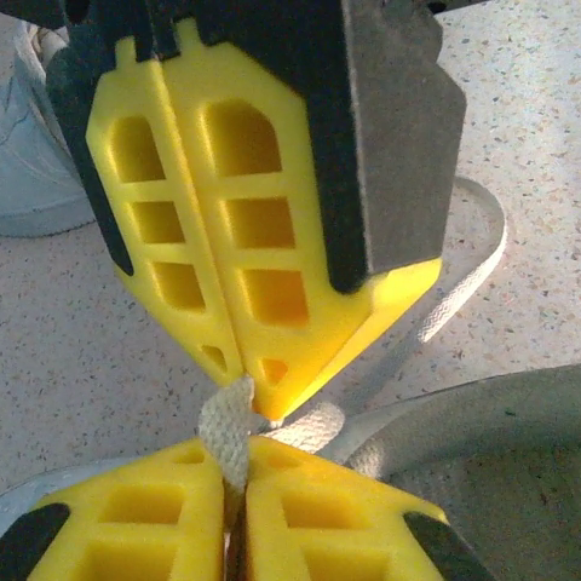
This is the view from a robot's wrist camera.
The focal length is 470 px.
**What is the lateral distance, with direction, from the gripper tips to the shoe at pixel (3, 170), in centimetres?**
I'd say 13.5 cm left.

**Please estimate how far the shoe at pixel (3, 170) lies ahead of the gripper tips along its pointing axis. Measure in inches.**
Around 7.9 in forward.

